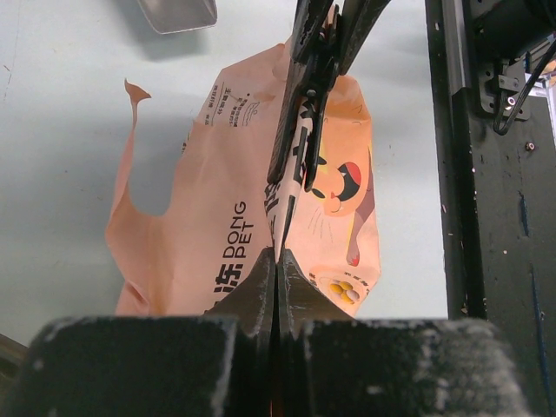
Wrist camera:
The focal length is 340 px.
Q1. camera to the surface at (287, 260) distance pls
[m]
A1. Roughly 0.129 metres.

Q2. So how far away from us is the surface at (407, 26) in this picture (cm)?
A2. Roughly 38.9 centimetres.

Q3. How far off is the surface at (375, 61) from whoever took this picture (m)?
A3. Roughly 0.365 metres.

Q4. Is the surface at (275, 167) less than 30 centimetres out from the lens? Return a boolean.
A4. True

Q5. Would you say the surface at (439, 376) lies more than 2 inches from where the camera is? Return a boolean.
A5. False

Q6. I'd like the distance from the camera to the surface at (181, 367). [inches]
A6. Roughly 1.2 inches.

